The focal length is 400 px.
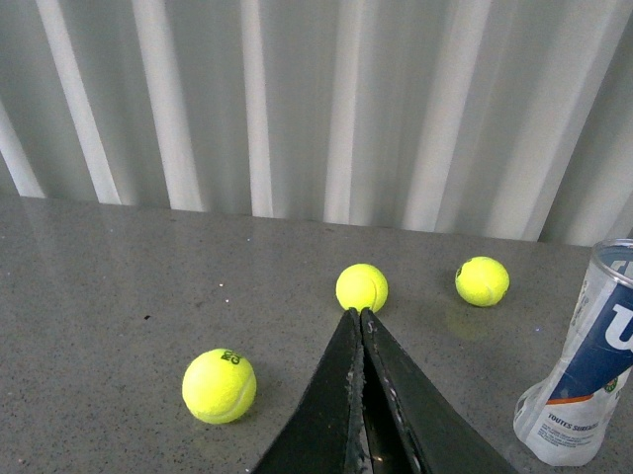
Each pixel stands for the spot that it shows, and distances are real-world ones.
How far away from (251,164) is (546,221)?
54.2cm

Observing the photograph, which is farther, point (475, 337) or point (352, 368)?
point (475, 337)

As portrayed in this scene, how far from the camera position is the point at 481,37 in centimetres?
54.3

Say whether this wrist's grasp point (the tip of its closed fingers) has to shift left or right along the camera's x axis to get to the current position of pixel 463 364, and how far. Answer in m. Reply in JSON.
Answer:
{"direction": "right", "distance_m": 0.162}

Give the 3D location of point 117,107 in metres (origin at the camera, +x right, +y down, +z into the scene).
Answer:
(-0.334, -0.229, 0.659)

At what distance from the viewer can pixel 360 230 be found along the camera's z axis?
70.8 cm

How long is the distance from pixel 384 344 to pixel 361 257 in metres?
0.56

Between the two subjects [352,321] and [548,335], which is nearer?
[352,321]

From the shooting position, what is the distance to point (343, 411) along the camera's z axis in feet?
0.21

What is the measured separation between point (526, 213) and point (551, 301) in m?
0.18

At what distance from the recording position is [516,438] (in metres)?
0.38

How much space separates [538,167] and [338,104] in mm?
339

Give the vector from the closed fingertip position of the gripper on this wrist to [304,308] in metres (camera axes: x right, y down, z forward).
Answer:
(-0.024, 0.065, 0.419)

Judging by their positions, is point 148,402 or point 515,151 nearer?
point 148,402

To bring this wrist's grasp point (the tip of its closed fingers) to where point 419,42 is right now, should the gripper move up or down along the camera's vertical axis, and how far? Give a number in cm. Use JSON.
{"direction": "up", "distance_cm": 31.2}

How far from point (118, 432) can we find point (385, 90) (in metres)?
0.56

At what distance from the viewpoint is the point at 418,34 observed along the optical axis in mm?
562

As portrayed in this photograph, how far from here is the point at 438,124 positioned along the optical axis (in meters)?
0.62

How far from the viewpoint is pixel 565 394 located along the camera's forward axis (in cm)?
31.3

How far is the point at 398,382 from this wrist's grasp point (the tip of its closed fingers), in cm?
3.1

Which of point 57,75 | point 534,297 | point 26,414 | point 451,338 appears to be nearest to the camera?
point 26,414

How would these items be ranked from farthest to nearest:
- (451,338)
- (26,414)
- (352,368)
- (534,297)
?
(534,297) → (451,338) → (26,414) → (352,368)

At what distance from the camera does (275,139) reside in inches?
25.34

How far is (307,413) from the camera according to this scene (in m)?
0.07

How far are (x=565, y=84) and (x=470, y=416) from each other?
48.8 cm

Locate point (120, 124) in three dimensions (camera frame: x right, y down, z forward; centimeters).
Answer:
(-33.7, -20.3, 67.6)

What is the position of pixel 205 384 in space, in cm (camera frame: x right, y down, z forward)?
(-9.8, 12.6, 34.8)
